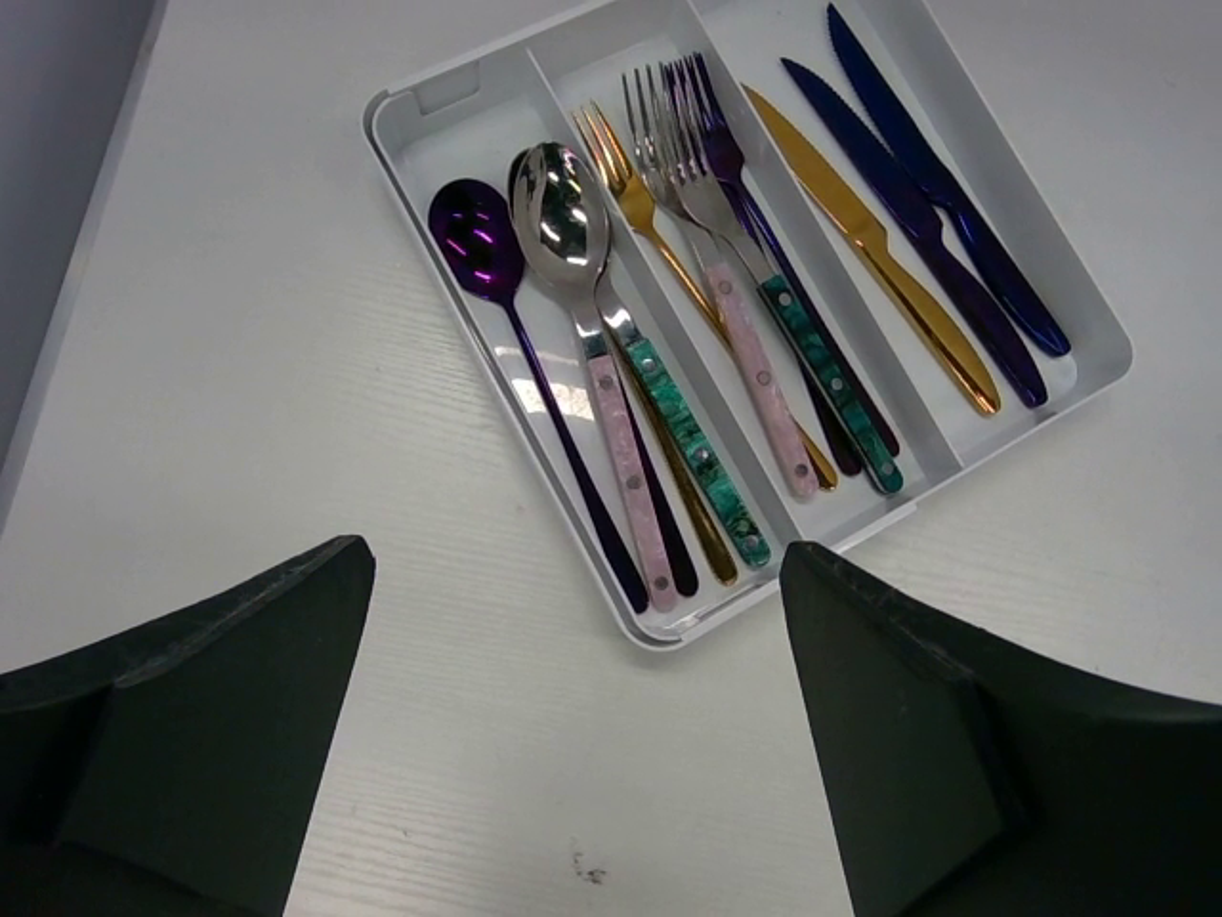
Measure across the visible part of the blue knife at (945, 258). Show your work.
True size ~ 20.2 cm
Edges: (811, 70), (1046, 400)
Size in pixels = sqrt((1046 - 811)**2 + (400 - 70)**2) = 405 px
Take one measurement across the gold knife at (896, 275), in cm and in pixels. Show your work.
True size ~ 20.0 cm
Edges: (751, 88), (999, 407)
Size in pixels = sqrt((999 - 751)**2 + (407 - 88)**2) = 404 px
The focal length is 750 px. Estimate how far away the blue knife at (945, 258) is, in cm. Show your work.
Depth = focal length * true size / size in pixels = 750 * 20.2 / 405 = 37.4 cm
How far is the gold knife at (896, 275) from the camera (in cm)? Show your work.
Depth = focal length * true size / size in pixels = 750 * 20.0 / 404 = 37.1 cm
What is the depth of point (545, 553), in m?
0.338
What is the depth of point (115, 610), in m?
0.321
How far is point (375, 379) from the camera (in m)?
0.343
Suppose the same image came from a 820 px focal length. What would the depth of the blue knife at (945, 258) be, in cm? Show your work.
Depth = focal length * true size / size in pixels = 820 * 20.2 / 405 = 40.9 cm
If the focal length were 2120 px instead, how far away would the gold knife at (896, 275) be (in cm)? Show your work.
Depth = focal length * true size / size in pixels = 2120 * 20.0 / 404 = 105.0 cm
